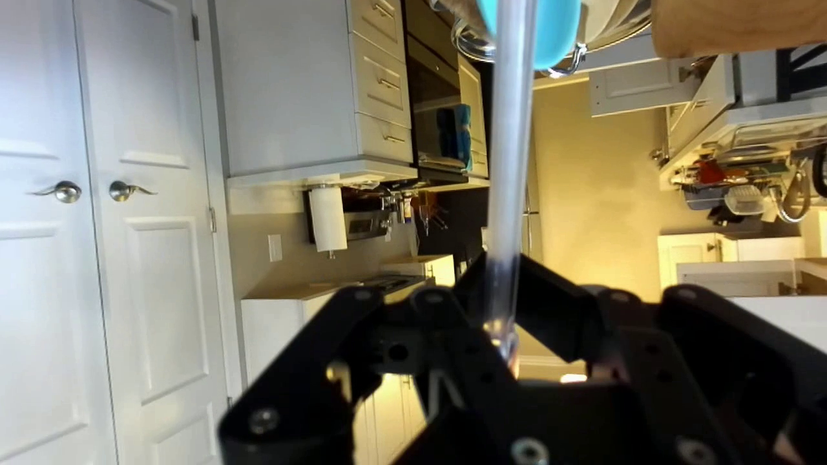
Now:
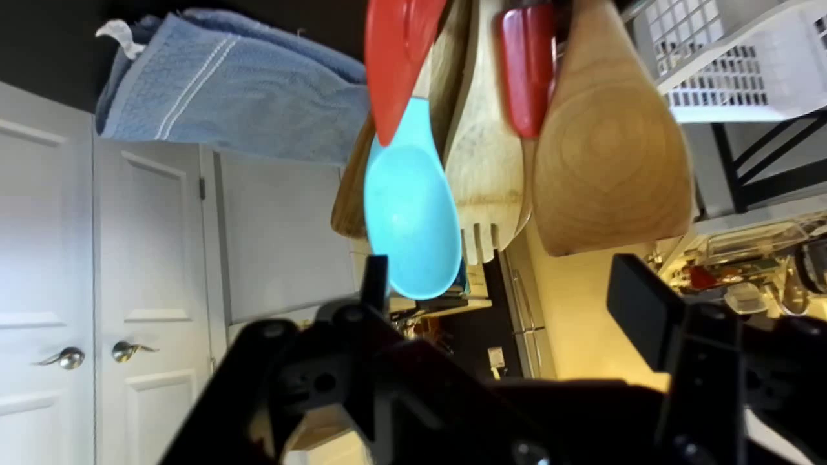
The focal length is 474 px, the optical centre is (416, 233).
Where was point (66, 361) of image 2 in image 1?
[62, 195]
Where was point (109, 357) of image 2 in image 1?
[106, 195]
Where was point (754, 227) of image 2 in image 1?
[788, 120]
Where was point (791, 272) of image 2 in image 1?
[799, 177]
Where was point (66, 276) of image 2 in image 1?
[54, 106]
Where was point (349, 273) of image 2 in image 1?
[352, 135]
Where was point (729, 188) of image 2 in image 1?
[777, 73]
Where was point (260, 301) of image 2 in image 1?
[259, 157]
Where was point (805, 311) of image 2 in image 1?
[801, 217]
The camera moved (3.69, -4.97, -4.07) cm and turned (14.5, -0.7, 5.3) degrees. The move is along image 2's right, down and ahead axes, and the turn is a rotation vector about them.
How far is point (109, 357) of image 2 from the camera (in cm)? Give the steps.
In image 1: (106, 195)
Lens distortion: small
With the camera's turn undone = (106, 195) rotated by (-14.5, 0.7, -5.3) degrees = (112, 345)
Shift in y = 345 - 357 = -12 px
Pixels from centre = 345 - 233 = 112 px
Depth = (focal length * move down - pixels from centre * move ahead) / shift = (474 * (-4.97) - 112 * (-4.07)) / (-12) = (-2355.78 - (-455.84)) / (-12) = -1899.94 / (-12) = 158.3 cm
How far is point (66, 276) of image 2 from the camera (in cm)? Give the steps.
In image 1: (54, 106)
Lens distortion: small
With the camera's turn undone = (54, 106) rotated by (-14.5, 0.7, -5.3) degrees = (68, 261)
Shift in y = 261 - 276 = -15 px
Pixels from centre = 261 - 233 = 28 px
Depth = (focal length * move down - pixels from centre * move ahead) / shift = (474 * (-4.97) - 28 * (-4.07)) / (-15) = (-2355.78 - (-113.96)) / (-15) = -2241.82 / (-15) = 149.5 cm
